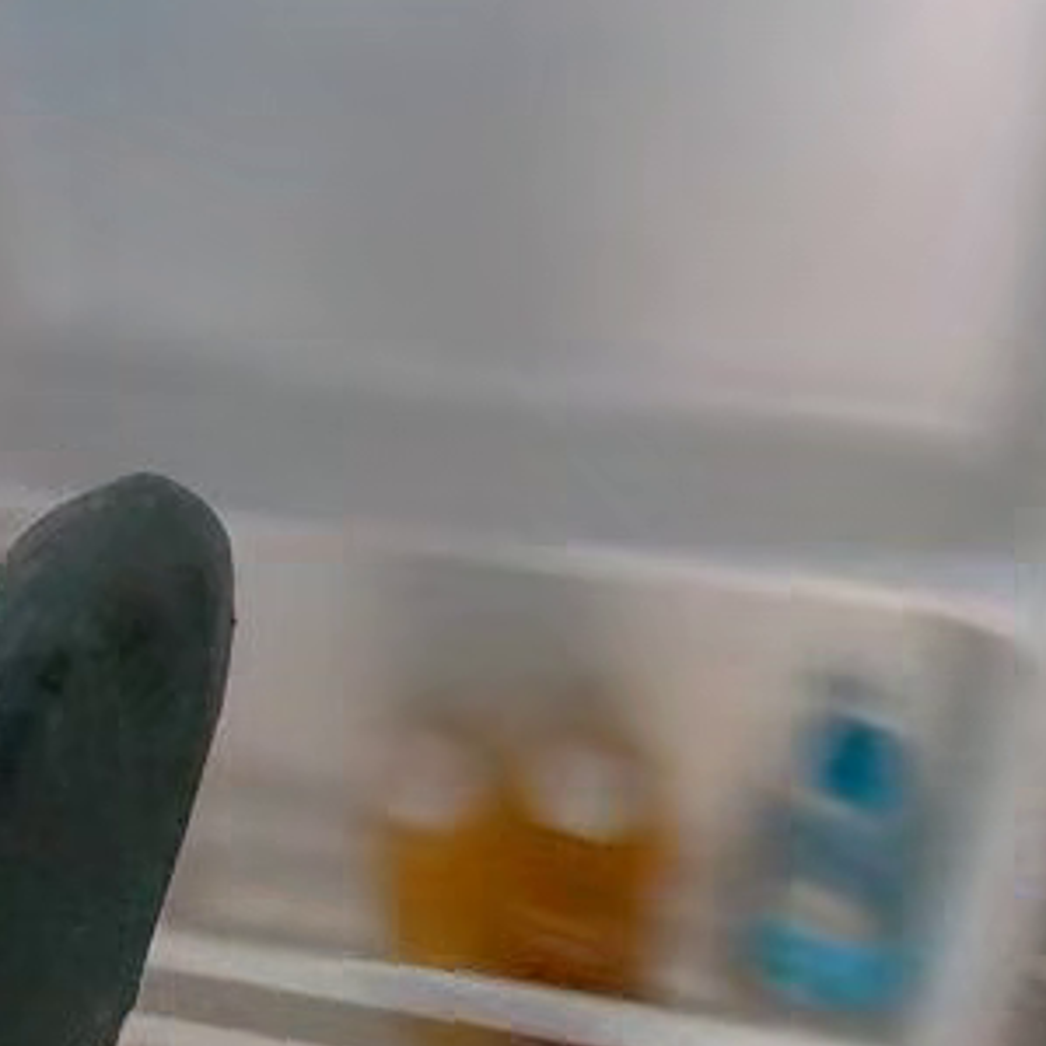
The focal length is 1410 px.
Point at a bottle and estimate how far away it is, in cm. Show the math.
Position in the image: (841, 865)
Edge pixels: (766, 837), (923, 853)
Span in the image = sqrt((923 - 766)^2 + (853 - 837)^2) = 158 px
True span ≈ 5.7 cm
Distance = focal length * true span / span in the image = 1410 * 5.7 / 158 = 50.9 cm
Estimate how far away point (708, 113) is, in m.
0.354
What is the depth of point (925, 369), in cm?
38.8
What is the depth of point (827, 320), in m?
0.386
